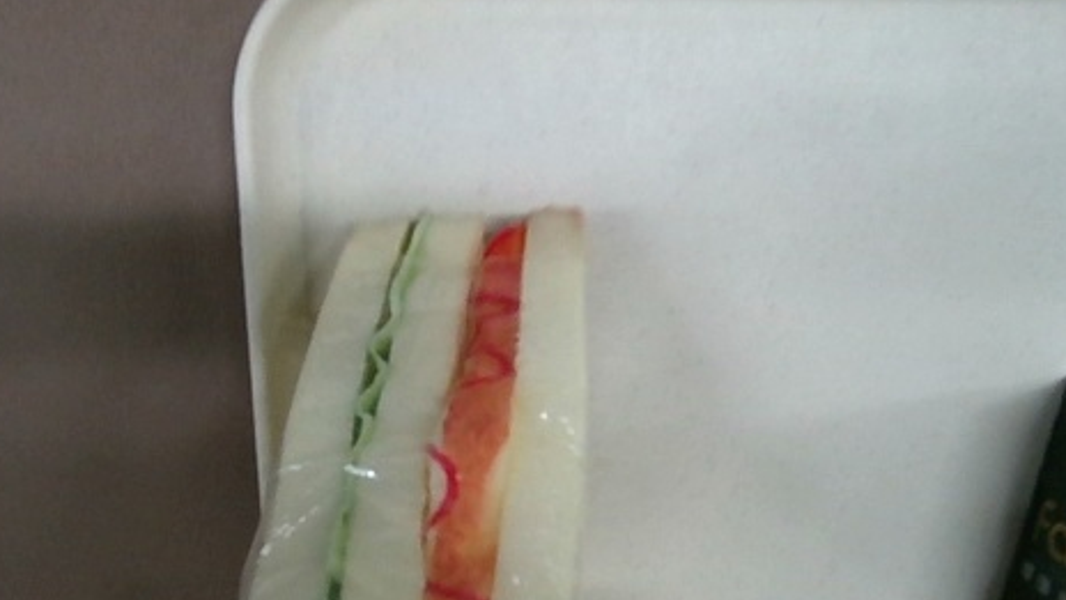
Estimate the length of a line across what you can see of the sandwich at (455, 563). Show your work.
Physical size ≈ 4.3 cm
Edge pixels: (255, 551), (578, 571)
Size in pixels = √((578 - 255)² + (571 - 551)²) = 324 px
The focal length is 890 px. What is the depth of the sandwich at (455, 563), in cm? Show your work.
Depth = focal length · physical size / size in pixels = 890 · 4.3 / 324 = 11.8 cm
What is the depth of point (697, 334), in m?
0.194
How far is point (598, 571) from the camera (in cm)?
20.5
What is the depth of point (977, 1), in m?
0.181
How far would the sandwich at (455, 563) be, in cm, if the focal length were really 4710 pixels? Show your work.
Depth = focal length · physical size / size in pixels = 4710 · 4.3 / 324 = 62.5 cm
